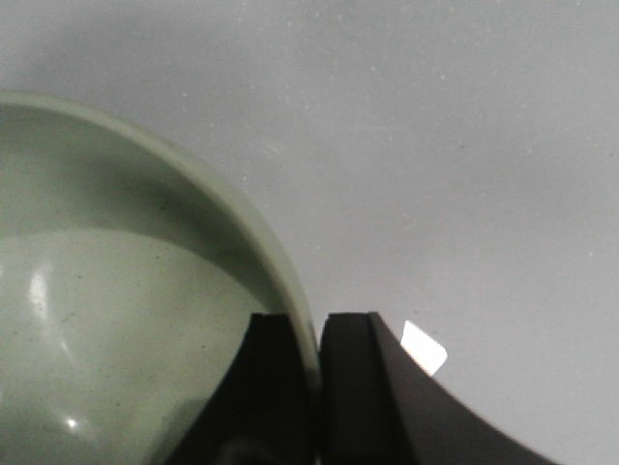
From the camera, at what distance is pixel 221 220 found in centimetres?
14.8

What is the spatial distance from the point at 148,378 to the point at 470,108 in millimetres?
137

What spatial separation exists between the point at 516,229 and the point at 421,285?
3.6cm

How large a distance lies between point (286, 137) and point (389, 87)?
38 mm

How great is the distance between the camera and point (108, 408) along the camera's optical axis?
15.5 cm

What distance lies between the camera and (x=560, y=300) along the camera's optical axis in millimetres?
161

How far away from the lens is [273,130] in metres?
0.164

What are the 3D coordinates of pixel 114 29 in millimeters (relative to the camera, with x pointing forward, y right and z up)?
(166, -66, 66)

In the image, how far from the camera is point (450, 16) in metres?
0.154

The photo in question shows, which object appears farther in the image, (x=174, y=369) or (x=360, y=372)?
(x=174, y=369)

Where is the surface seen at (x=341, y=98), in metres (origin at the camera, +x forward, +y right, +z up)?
(0.160, 0.012, 0.041)

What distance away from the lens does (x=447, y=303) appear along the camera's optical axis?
16.5cm

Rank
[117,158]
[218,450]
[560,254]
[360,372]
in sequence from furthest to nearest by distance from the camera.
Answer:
1. [560,254]
2. [117,158]
3. [360,372]
4. [218,450]

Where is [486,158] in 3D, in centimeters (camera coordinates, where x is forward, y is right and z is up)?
(15.8, 5.9, 2.1)

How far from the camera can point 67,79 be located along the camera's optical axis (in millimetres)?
170

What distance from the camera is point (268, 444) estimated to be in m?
0.071

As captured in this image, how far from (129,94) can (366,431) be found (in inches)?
5.49

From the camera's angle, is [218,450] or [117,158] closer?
[218,450]

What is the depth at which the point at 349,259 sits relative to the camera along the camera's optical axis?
0.546 ft

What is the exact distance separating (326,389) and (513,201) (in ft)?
0.337

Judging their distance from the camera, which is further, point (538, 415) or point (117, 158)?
point (538, 415)

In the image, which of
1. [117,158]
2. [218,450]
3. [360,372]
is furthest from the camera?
[117,158]

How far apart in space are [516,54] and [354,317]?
0.103 m
